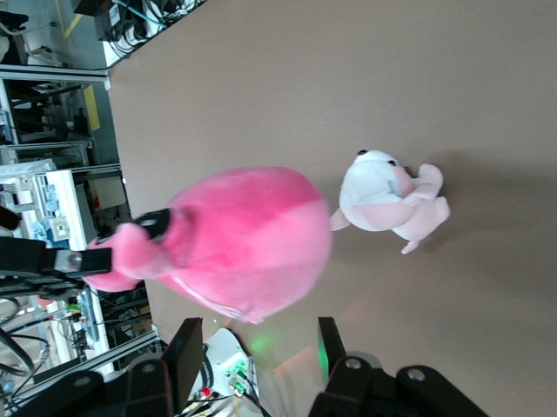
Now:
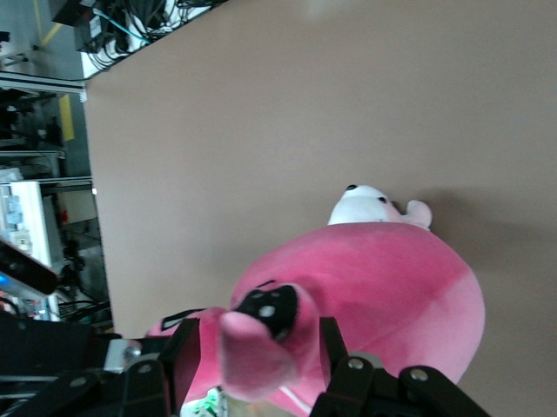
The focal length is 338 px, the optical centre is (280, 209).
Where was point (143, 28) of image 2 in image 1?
[159, 12]
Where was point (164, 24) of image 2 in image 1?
[180, 7]
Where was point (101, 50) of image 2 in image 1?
[121, 38]
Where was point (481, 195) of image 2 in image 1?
[491, 154]
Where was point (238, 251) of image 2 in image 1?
hidden
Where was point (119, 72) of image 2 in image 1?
[139, 58]
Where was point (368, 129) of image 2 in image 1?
[379, 97]
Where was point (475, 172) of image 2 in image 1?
[485, 133]
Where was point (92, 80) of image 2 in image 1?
[114, 68]
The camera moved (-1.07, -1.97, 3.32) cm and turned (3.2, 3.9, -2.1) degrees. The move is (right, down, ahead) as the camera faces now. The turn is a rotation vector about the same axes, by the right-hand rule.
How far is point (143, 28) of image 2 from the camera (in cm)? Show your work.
Same point in image 1: (159, 12)
Lens distortion: small
With the camera's turn undone = (159, 12) rotated by (-3.2, -3.9, 2.1) degrees = (144, 27)
Disparity in x = 144 - 143 = 1 px, too small to triangulate
Estimated depth: about 95.4 cm
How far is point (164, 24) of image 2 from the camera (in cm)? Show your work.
Same point in image 1: (180, 7)
Lens distortion: small
With the camera's turn undone = (180, 7) rotated by (-3.2, -3.9, 2.1) degrees = (165, 24)
Disparity in x = 165 - 164 = 1 px, too small to triangulate
Estimated depth: about 89.2 cm
